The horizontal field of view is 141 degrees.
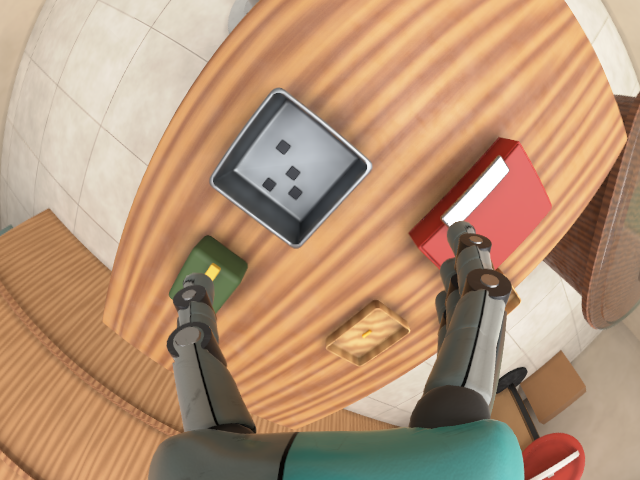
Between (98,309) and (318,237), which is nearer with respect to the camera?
(318,237)

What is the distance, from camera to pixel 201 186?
36.6cm

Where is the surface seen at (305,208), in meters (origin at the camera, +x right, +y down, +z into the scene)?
(-0.021, -0.045, 0.373)

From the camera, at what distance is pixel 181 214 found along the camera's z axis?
387 millimetres

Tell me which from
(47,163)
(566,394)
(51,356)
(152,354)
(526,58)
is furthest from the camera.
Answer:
(566,394)

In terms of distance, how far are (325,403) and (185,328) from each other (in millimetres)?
679

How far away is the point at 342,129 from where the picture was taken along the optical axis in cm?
32.9

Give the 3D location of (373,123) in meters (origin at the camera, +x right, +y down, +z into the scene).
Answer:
(0.072, -0.158, 0.324)

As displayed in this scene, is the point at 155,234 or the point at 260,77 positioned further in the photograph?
the point at 155,234

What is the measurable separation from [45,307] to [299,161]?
169.7cm

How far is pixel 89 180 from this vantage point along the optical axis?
3.692 feet

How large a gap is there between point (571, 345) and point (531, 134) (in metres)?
3.168

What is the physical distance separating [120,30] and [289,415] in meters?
1.902

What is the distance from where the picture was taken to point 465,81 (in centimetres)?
28.7

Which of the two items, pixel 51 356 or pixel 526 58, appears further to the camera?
pixel 51 356

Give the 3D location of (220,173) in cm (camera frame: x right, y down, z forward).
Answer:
(-12.1, -8.1, 29.3)

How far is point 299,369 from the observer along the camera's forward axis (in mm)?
544

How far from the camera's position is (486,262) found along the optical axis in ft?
0.251

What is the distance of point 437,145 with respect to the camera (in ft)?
1.090

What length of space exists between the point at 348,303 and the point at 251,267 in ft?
0.595

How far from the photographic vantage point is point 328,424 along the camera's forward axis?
5.702 ft

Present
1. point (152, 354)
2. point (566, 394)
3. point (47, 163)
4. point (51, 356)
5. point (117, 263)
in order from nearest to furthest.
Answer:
point (117, 263) < point (152, 354) < point (51, 356) < point (47, 163) < point (566, 394)

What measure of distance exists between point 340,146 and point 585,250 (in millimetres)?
889
